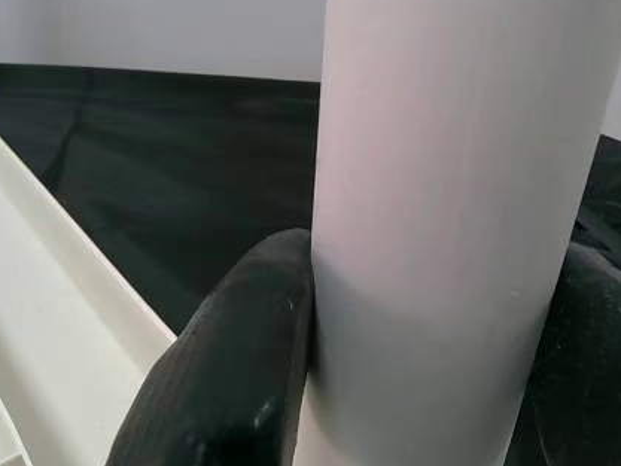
Question: Range to the point at [447, 200] in cm?
Answer: 6.4 cm

Question: If I'm looking through this camera, how far away is the point at [441, 238] in cm?
Answer: 6.6 cm

Question: Depth of the point at [381, 76] from the viewer in cm?
Answer: 6.3 cm

Question: Guess how far the point at [553, 198] is from the lens. Give it in cm.
Answer: 6.6 cm

Question: Depth to the point at [513, 288], please. Give it in cm.
Answer: 7.0 cm

